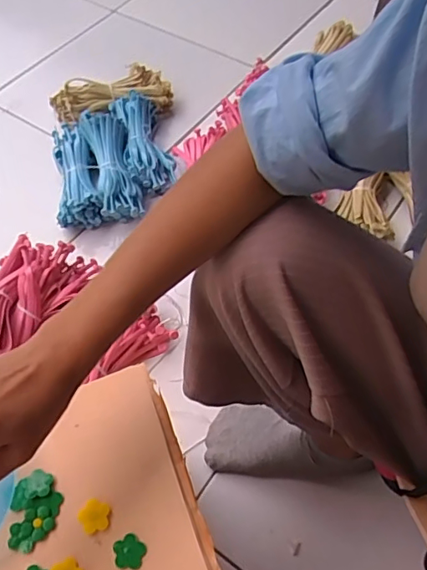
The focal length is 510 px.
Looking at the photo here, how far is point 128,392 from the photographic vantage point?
429mm

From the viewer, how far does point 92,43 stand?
1097 mm

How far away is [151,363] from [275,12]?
104.5cm

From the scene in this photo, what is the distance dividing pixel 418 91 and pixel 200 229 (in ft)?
0.51

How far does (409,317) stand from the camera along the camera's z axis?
396mm

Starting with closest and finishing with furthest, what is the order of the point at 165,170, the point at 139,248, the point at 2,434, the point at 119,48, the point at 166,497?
the point at 2,434, the point at 139,248, the point at 166,497, the point at 165,170, the point at 119,48

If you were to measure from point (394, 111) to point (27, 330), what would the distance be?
54.9 centimetres

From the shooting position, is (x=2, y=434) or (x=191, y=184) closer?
(x=2, y=434)

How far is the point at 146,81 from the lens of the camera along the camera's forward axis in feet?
3.08

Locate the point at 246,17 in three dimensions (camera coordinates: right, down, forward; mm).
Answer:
(81, -666, 1301)

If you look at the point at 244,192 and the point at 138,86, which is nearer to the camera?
the point at 244,192

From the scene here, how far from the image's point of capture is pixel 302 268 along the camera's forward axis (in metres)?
0.35

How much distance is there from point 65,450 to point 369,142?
31.8 centimetres

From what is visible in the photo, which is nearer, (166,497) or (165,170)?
(166,497)

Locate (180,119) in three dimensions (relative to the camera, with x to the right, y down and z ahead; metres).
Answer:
(-0.062, -0.311, 0.968)

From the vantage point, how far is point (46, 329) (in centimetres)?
34.5

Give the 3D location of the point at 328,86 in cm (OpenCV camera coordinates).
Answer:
(6.6, -11.4, 30.1)

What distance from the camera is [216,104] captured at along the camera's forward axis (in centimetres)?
96.4

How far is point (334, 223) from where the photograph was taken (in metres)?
0.38

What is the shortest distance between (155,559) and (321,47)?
88.5 centimetres

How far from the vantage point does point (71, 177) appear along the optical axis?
2.709 feet

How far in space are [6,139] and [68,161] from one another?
19.7 cm

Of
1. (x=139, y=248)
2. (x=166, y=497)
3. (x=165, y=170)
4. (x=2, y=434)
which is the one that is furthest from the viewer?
(x=165, y=170)
